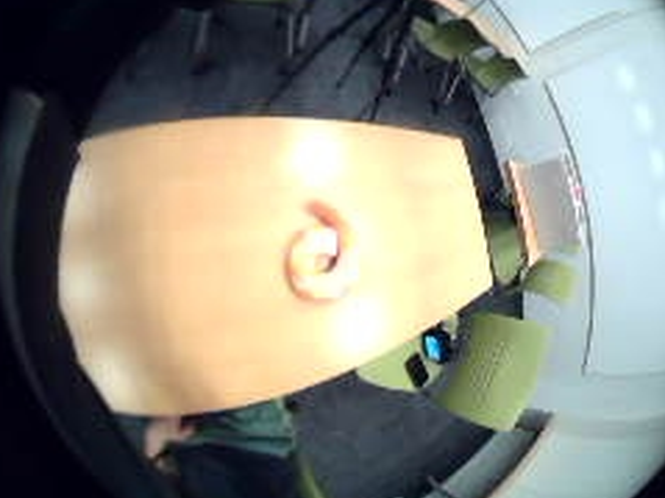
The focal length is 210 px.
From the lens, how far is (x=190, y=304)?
0.279 metres

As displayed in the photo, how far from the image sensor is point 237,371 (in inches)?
11.71

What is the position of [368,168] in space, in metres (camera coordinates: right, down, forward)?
(0.068, -0.159, 0.390)

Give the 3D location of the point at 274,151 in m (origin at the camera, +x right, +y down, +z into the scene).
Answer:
(-0.100, -0.159, 0.325)

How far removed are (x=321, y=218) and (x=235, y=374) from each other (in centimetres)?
29.3

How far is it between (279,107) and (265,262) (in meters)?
1.054

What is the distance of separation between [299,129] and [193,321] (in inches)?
14.00

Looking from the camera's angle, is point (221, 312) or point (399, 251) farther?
point (399, 251)

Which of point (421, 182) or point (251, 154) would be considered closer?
point (251, 154)

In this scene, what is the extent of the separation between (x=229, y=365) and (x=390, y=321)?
0.304 meters

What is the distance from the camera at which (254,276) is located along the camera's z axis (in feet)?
1.035

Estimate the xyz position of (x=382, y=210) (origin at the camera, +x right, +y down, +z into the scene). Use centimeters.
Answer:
(9.7, -7.7, 39.9)

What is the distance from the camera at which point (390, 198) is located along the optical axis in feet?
1.338

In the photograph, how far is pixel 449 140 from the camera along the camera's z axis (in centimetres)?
49.1

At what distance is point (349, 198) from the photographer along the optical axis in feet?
1.226

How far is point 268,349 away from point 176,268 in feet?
0.609

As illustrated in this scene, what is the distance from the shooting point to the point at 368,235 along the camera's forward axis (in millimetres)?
386

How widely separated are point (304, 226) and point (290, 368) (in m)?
0.240

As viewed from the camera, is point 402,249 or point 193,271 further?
point 402,249

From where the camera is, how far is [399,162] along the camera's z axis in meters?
0.419

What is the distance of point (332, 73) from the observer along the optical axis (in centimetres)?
110.4
